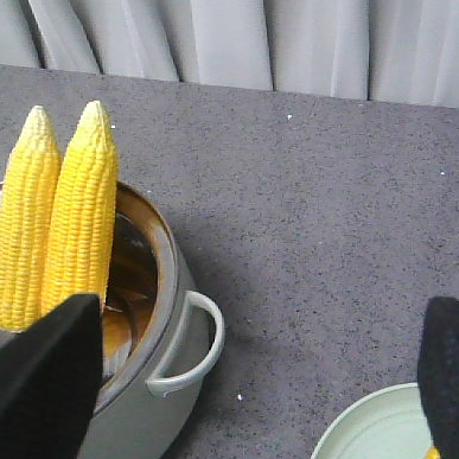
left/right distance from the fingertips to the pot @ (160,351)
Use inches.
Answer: 2.6in left
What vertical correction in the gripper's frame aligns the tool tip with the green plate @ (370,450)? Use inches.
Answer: 10.3in down
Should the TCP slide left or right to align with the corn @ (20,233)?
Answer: left
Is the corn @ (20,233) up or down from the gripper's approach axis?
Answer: down
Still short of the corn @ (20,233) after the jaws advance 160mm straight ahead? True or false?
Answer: true
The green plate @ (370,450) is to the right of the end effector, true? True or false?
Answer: true
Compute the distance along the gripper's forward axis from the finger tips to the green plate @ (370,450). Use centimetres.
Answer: 23.4cm
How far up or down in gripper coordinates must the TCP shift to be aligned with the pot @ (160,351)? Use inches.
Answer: 6.3in down
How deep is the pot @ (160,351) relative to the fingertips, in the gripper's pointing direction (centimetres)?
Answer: 21.6cm
